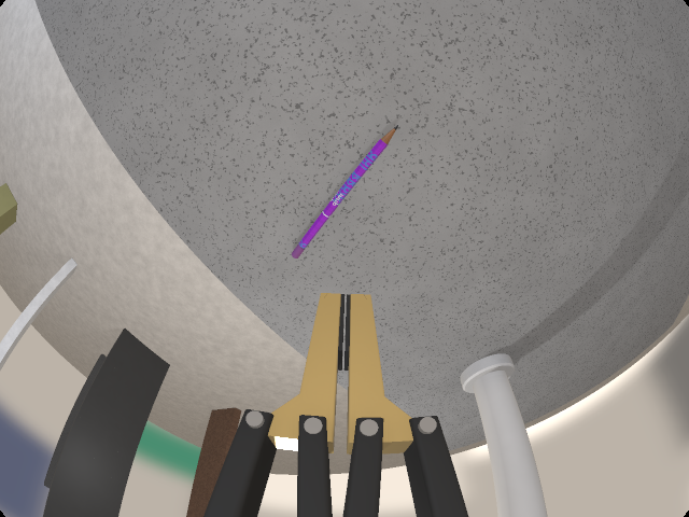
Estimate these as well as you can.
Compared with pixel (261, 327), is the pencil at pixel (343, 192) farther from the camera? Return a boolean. false
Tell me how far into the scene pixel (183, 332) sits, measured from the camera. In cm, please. 130.5
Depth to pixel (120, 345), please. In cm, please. 125.3
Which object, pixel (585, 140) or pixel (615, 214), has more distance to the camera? pixel (615, 214)
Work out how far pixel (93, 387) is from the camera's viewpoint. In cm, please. 94.0
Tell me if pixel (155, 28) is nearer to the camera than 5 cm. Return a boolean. false
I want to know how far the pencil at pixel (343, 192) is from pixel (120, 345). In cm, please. 193.5
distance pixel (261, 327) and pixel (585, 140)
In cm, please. 133.7
